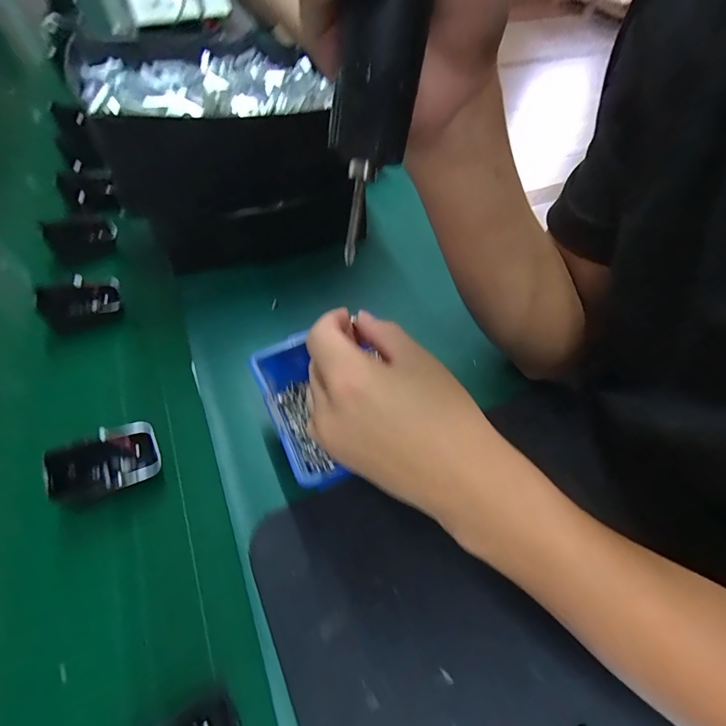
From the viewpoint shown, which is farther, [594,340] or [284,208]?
[284,208]

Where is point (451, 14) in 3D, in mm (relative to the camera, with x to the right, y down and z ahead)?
(35, -137, 153)

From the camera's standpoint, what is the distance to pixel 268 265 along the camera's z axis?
0.43 m

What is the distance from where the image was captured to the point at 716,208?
0.642 feet

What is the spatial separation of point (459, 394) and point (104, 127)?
12.18 inches

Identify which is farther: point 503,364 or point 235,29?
point 235,29

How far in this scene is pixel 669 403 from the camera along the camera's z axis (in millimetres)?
242

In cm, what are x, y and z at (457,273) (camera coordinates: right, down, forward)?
(6.5, -6.2, 26.9)

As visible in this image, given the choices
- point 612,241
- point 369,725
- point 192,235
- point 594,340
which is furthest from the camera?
point 192,235

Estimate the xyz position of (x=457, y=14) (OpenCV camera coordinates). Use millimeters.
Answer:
(37, -137, 153)

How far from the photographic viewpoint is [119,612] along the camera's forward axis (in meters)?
0.95

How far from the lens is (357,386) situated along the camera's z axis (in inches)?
7.28

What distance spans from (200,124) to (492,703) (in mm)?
433

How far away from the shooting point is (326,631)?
239mm

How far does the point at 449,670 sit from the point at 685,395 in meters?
0.21

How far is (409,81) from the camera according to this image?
15.3 centimetres

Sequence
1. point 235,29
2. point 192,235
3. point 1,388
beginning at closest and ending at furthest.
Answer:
1. point 192,235
2. point 235,29
3. point 1,388

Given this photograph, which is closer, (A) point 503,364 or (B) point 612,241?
(B) point 612,241

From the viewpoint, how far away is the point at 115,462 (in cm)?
30.1

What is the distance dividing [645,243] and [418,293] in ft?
0.74

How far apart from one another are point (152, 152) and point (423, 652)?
0.40 meters

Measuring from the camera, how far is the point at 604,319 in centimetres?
27.6

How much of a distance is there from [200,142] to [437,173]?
0.21 metres
